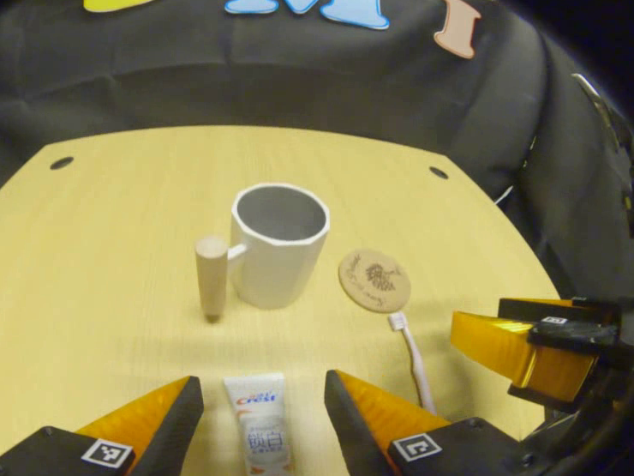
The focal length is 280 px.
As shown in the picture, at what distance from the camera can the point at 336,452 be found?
0.494 feet

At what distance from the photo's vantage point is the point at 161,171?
375 millimetres

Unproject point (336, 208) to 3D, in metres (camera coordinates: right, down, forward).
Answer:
(0.028, -0.047, 0.390)

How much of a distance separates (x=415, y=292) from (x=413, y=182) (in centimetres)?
32.3

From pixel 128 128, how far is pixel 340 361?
0.709m

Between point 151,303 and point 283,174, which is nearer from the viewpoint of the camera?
point 151,303

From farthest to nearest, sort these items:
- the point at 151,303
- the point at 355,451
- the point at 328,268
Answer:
the point at 328,268 > the point at 151,303 > the point at 355,451

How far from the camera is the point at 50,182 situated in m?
0.305

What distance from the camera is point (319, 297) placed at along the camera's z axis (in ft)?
0.868

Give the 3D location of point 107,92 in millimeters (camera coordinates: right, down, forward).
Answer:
(-450, -415, 413)

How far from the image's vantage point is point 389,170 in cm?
55.5

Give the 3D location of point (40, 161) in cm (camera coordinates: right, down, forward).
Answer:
(-59.1, -22.8, 35.3)

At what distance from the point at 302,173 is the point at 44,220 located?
0.414 metres

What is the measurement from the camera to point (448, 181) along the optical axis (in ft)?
2.018

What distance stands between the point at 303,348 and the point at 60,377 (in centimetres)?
22.2

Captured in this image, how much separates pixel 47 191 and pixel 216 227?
1.091 feet

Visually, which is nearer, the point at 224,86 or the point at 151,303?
the point at 151,303

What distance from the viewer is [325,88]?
57.5 centimetres

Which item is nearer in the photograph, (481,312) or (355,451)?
(355,451)

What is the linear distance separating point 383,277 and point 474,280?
167mm

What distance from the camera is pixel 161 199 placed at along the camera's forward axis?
32.2 centimetres

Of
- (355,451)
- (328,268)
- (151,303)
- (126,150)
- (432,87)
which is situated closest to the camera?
(355,451)

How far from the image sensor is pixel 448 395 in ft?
0.684
